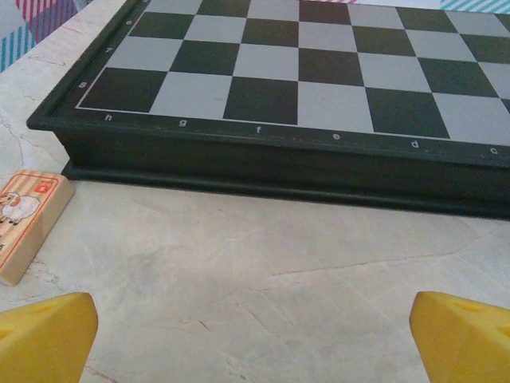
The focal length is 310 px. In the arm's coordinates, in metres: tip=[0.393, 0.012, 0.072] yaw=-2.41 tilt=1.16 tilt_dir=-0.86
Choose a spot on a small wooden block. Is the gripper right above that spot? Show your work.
Small wooden block: pixel (28, 223)
Going straight down, the gripper lands at: (246, 355)
Offset right in the image: about -0.109 m
Offset up in the image: about 0.056 m
Image right, in the arm's axes = (cos(yaw), sin(yaw)) = (cos(-2.41), sin(-2.41)) = (-0.744, -0.668)
Image up, in the arm's axes = (-sin(yaw), cos(yaw)) = (0.668, -0.744)
Move = offset right * image right + offset up * image up = -0.109 * (-0.744, -0.668) + 0.056 * (0.668, -0.744) = (0.119, 0.031) m
New position = tip + move = (0.393, 0.012) + (0.119, 0.031) = (0.512, 0.043) m
Length of the move = sqrt(0.119^2 + 0.031^2) = 0.123 m
Lined up (within 0.02 m)? 0.123 >= 0.02, so no
